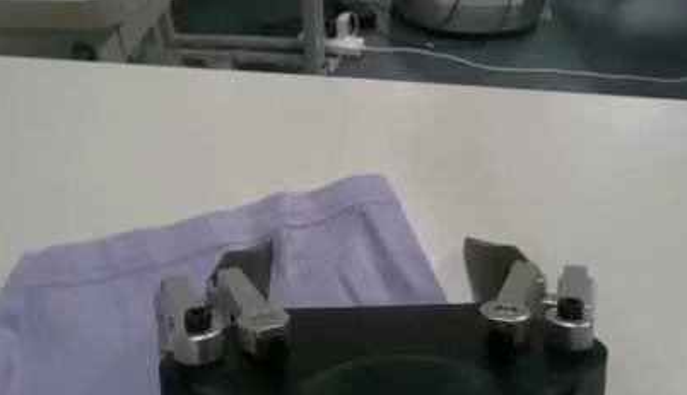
Input: quick q: the sleeve hem at column 334, row 202 under 15 centimeters from the cam? Reply YES or NO.
Output: NO
Input: Find the distance between the spot at pixel column 111, row 296 and the camera.
Output: Around 22.0 centimeters
Input: What depth would a depth sensor at the camera report for the spot at pixel column 503, row 40?
Output: Around 199.4 centimeters
Input: Along the viewing direction, how far away is the spot at pixel column 581, row 229?
Output: Around 23.6 centimeters
Input: Work out how far the spot at pixel column 111, row 296 is from the sleeve hem at column 334, row 202.
Output: Around 9.5 centimeters
Input: Please tell me the depth of the spot at pixel column 672, row 82 as seen from the camera.
Output: Around 175.8 centimeters
